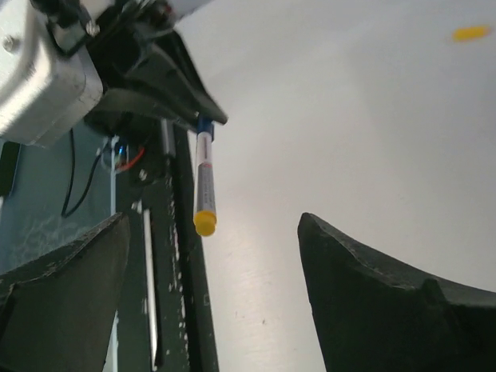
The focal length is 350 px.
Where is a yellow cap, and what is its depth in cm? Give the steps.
Position in the image: (204, 217)
Edges: (205, 210), (205, 236)
Size in pixels = 236 - 210 = 26 px
Physical size ≈ 1.2 cm
Depth = focal length × physical size / size in pixels = 350 × 1.2 / 26 = 16.2 cm
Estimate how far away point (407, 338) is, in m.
0.06
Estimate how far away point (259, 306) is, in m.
0.42
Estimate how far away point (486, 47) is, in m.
0.39
